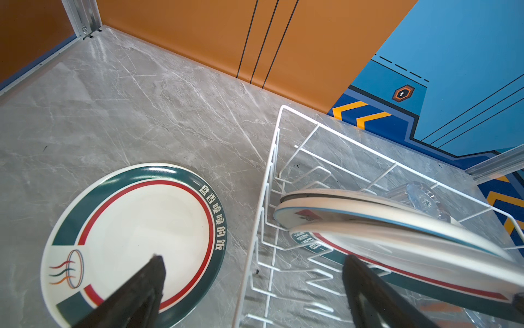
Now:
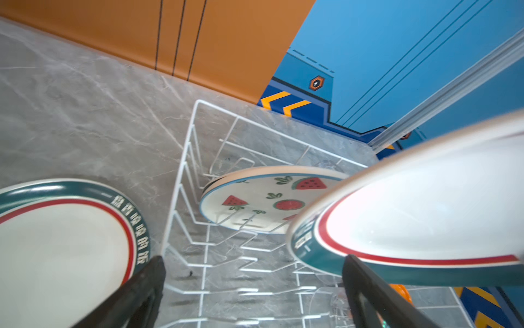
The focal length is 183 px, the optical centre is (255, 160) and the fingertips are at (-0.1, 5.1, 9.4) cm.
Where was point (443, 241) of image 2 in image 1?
out of view
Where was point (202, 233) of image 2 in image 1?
[270, 235]
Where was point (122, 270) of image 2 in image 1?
[203, 252]
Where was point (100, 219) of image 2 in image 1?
[189, 202]
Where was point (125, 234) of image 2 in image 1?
[207, 220]
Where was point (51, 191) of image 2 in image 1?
[160, 172]
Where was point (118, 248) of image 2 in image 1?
[201, 231]
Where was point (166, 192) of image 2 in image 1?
[240, 188]
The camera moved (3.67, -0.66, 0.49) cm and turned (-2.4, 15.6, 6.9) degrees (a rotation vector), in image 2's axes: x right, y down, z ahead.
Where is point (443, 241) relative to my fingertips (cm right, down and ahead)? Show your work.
Same point in image 1: out of view, so can't triangulate
Estimated depth ≈ 13.0 cm
Right of the camera ≈ 13.4 cm
Down from the camera ≈ 5.3 cm
Offset = (right, down, depth) - fingertips = (13.4, 5.3, 13.0) - (-0.1, 5.1, 9.4) = (13.5, 0.2, 3.6) cm
Would the fingertips close on that exact spot? no
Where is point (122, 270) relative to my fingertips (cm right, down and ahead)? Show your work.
Same point in image 1: (203, 252)
Lens distortion: small
With the camera's turn undone = (203, 252) rotated by (2.4, -15.6, -6.9) degrees = (158, 262)
Disparity in x = 158 - 122 = 36 px
Pixels from centre = 158 - 255 = -97 px
Depth = (focal length × move right - pixels from centre × move ahead) / disparity = (183 × 3.67 - (-97) × 0.49) / 36 = (671.61 - (-47.53)) / 36 = 719.14 / 36 = 20.0 cm
Right of the camera ≈ -14.5 cm
Down from the camera ≈ 11.2 cm
Offset = (right, down, depth) - fingertips = (-14.5, 11.2, 20.0) - (-0.1, 5.1, 9.4) = (-14.4, 6.1, 10.6) cm
Would the fingertips close on that exact spot? no
